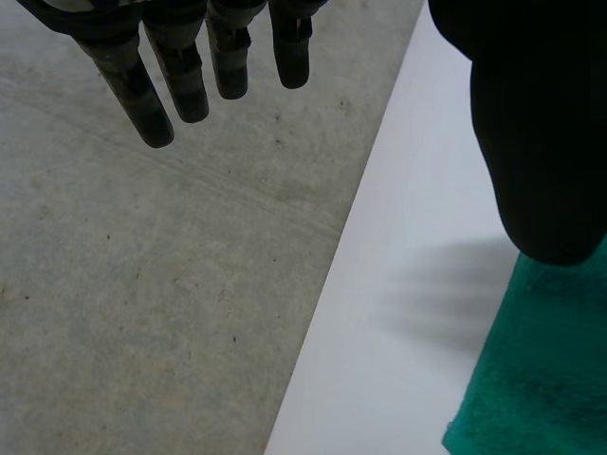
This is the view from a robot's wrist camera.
<question>does the spot at (266, 227) exceed 40 centimetres in distance from the camera
Yes or no?</question>
<answer>yes</answer>
<question>does the spot at (302, 112) exceed 100 centimetres in distance from the camera
Yes or no?</question>
<answer>no</answer>
<question>does the spot at (378, 51) exceed 140 centimetres in distance from the camera
Yes or no?</question>
<answer>no</answer>
<question>does the spot at (27, 363) exceed 90 centimetres in distance from the camera
Yes or no?</question>
<answer>no</answer>
<question>does the spot at (413, 238) exceed 18 centimetres in distance from the camera
Yes or no?</question>
<answer>yes</answer>
<question>does the spot at (76, 205) exceed 120 centimetres in distance from the camera
Yes or no?</question>
<answer>no</answer>
